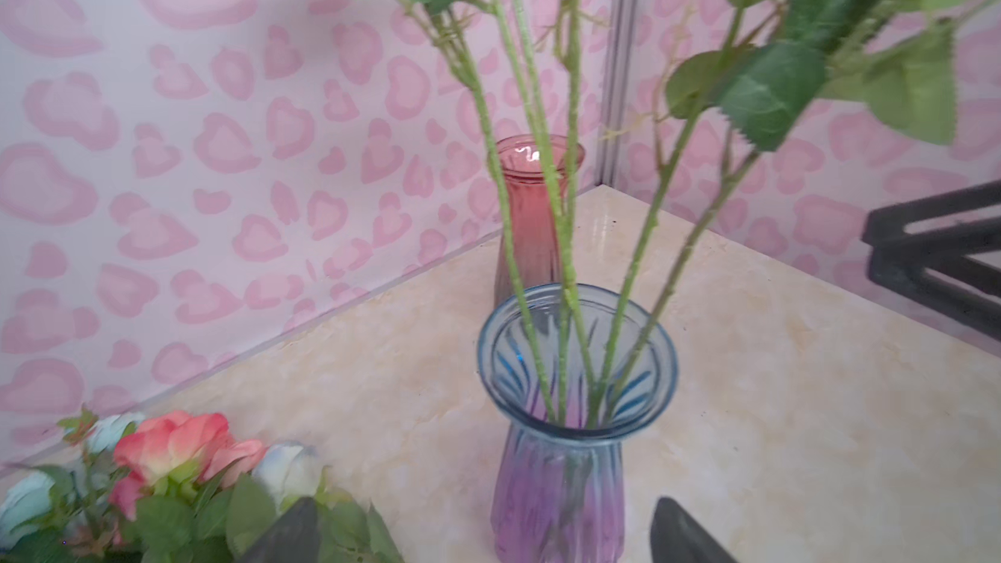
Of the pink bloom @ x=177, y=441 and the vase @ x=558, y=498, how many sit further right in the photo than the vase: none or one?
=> None.
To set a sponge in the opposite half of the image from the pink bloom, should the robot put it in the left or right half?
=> Right.
